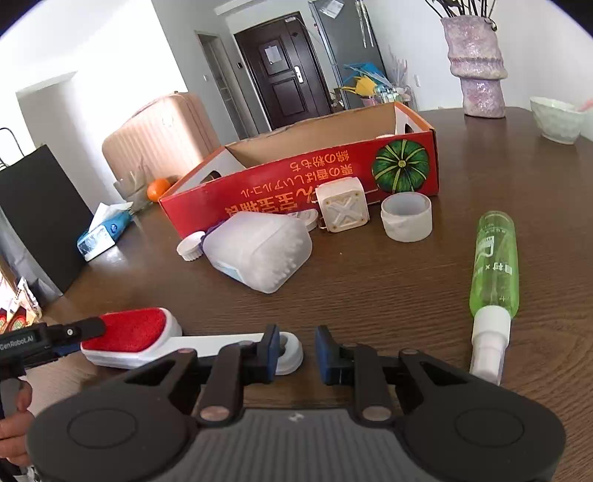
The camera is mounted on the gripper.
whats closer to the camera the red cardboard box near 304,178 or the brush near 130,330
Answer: It's the brush.
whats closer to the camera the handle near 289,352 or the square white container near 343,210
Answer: It's the handle.
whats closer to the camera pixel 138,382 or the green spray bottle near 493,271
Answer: It's pixel 138,382.
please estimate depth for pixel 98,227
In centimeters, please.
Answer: About 47.6 cm.
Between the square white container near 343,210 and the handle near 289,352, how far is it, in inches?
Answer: Around 5.7 in.
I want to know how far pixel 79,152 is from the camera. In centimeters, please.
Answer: That's 268.3 cm.
